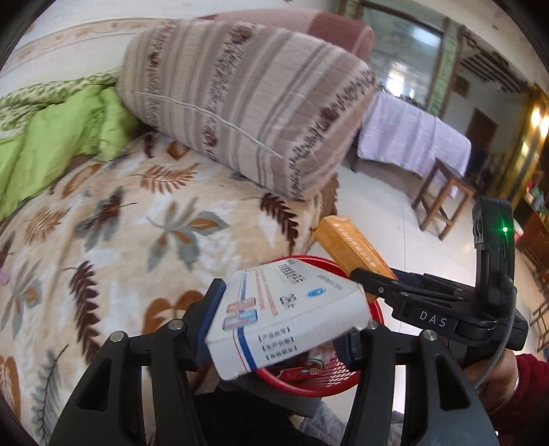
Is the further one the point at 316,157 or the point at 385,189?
the point at 385,189

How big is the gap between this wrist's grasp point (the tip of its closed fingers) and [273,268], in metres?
0.018

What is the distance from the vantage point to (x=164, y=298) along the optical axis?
0.765ft

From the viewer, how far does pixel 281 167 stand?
1.192 ft

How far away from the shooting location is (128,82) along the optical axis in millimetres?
423

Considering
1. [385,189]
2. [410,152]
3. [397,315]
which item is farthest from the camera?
[385,189]

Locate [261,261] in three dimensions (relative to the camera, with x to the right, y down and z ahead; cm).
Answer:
(-1.8, 5.0, 32.4)

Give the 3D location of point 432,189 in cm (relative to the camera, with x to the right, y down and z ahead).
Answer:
(135.2, -33.7, 141.0)

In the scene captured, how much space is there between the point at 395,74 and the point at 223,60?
3.641 m

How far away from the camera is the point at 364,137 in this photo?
1479 millimetres

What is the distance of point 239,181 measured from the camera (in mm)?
460

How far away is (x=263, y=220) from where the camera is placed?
0.380 metres

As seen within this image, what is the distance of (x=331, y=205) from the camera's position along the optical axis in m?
0.609

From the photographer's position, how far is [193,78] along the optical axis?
0.372 metres

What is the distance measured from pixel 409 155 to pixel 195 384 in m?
1.864

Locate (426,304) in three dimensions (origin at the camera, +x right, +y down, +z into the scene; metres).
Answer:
(0.100, 0.050, 0.105)

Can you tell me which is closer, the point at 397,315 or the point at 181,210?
the point at 397,315

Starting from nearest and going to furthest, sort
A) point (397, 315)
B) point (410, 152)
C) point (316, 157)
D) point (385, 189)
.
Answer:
point (397, 315) < point (316, 157) < point (410, 152) < point (385, 189)

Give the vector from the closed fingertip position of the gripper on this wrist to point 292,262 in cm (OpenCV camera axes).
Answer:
(1.4, -1.1, 1.7)

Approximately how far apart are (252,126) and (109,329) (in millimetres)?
399

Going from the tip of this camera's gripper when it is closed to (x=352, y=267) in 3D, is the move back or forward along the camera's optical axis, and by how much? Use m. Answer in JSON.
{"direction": "forward", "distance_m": 0.069}

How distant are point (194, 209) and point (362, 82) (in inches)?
14.77

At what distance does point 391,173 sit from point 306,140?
1.997m

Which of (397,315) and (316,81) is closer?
(397,315)

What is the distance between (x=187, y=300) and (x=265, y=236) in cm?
16.9

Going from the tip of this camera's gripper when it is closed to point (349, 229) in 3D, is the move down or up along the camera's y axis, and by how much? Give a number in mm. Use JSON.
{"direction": "up", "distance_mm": 34}

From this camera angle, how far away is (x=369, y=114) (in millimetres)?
1352
